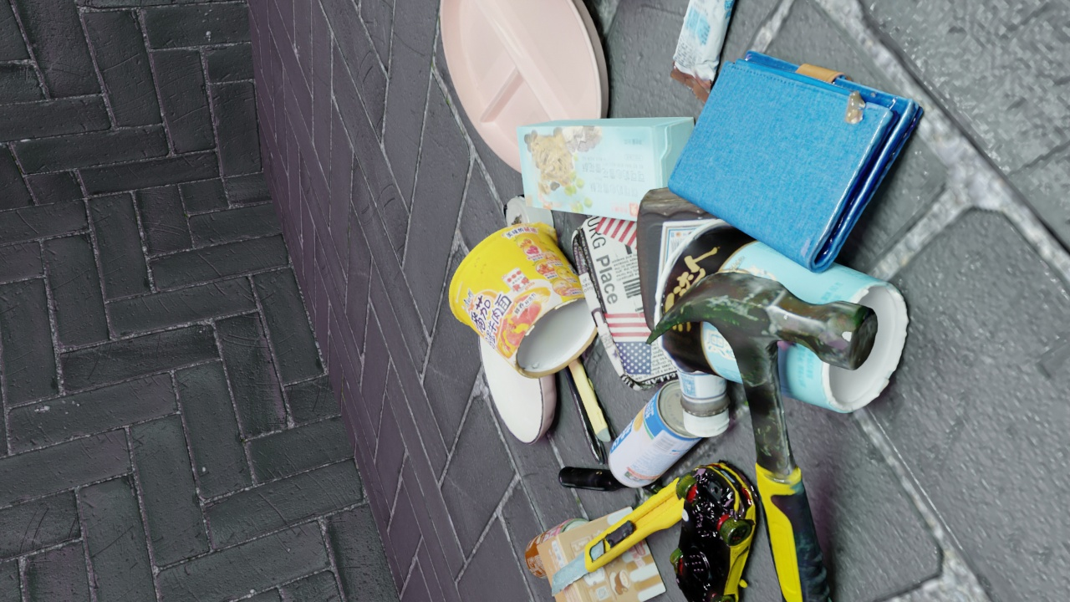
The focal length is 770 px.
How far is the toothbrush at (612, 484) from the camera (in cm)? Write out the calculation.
Opposite edges: (558, 477), (662, 483)
Actual size parallel to the image plane: about 11.4 cm
Size in the image = sqrt((662 - 558)^2 + (483 - 477)^2) = 104 px
Depth = focal length * actual size / size in the image = 770 * 11.4 / 104 = 84.4 cm
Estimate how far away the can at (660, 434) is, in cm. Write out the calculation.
Opposite edges: (680, 392), (608, 465)
Actual size parallel to the image plane: about 9.3 cm
Size in the image = sqrt((680 - 608)^2 + (465 - 392)^2) = 103 px
Depth = focal length * actual size / size in the image = 770 * 9.3 / 103 = 69.5 cm
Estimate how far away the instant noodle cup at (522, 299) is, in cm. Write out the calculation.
Opposite edges: (486, 237), (554, 373)
Actual size parallel to the image plane: about 15.8 cm
Size in the image = sqrt((554 - 486)^2 + (373 - 237)^2) = 152 px
Depth = focal length * actual size / size in the image = 770 * 15.8 / 152 = 80.0 cm
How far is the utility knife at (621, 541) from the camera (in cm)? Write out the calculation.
Opposite edges: (551, 586), (691, 484)
Actual size parallel to the image plane: about 16.6 cm
Size in the image = sqrt((691 - 551)^2 + (586 - 484)^2) = 173 px
Depth = focal length * actual size / size in the image = 770 * 16.6 / 173 = 73.9 cm
